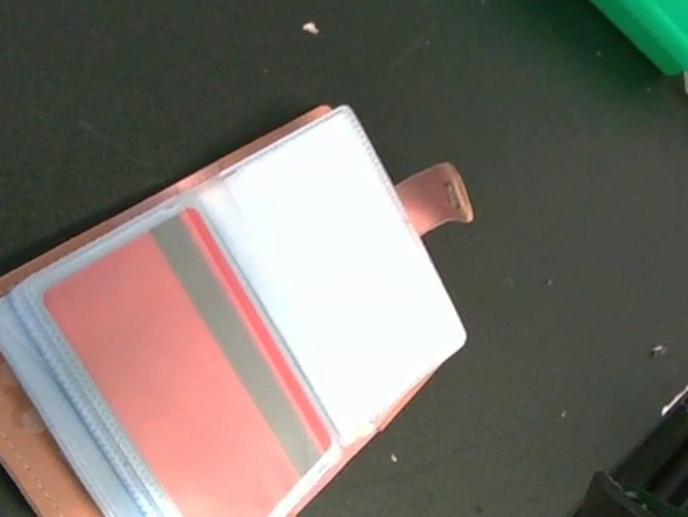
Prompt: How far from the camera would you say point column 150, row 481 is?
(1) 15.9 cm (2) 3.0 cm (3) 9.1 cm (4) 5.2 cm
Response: 1

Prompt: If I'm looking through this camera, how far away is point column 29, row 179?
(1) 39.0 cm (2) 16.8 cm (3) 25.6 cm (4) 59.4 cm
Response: 2

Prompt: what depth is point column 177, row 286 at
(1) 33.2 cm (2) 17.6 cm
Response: 2

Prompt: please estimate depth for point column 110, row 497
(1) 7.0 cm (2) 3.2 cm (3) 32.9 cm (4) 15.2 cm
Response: 4

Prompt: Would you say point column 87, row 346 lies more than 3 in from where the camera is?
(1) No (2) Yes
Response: 2

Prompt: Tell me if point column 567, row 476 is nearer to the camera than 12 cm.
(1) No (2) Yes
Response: 1

